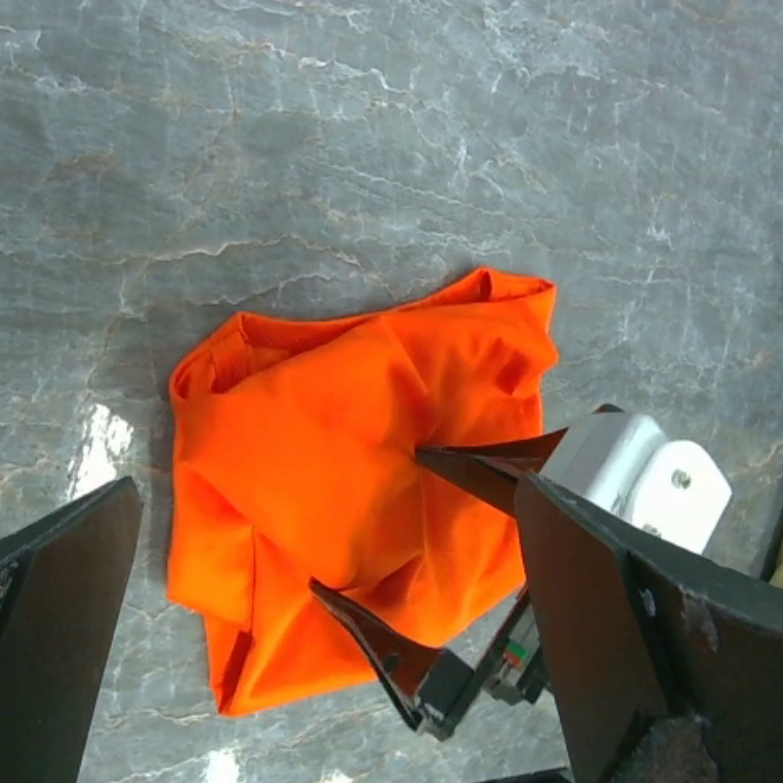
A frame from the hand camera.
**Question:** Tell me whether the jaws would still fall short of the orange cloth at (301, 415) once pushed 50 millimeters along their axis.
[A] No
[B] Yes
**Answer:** [B] Yes

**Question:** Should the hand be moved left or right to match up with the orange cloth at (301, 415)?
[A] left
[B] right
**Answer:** [A] left

